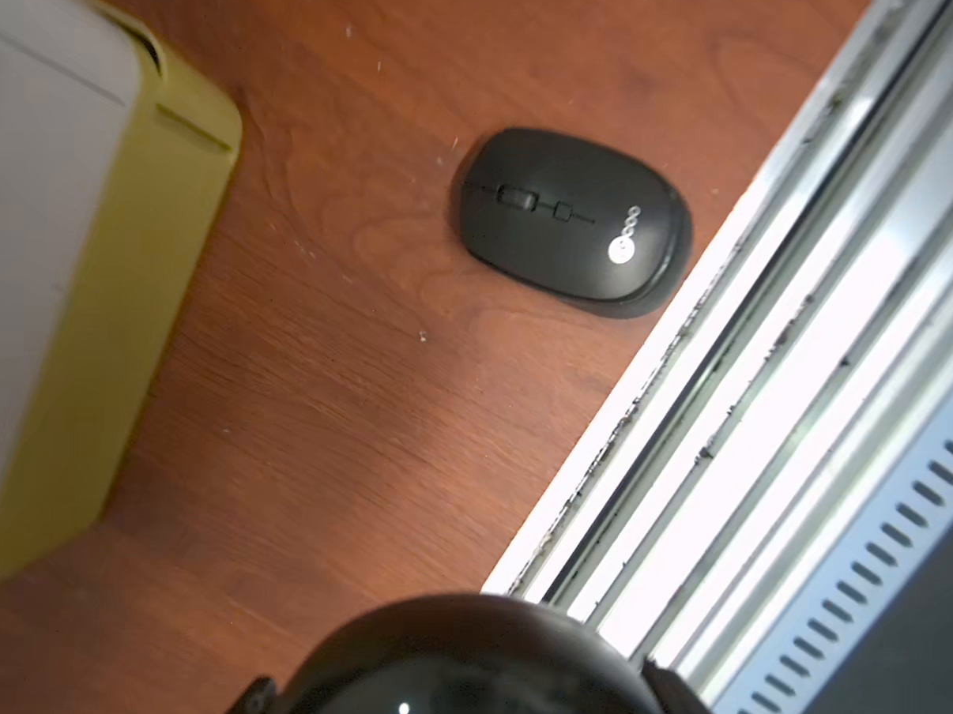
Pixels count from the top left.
- How much length does the grey mouse have? Answer in centimeters.
- 9.9cm
- What's the depth of the grey mouse in this frame? Answer in centimeters.
- 21.4cm
- how far away is the white logo from the camera in this shot
Answer in centimeters.
- 21.2cm
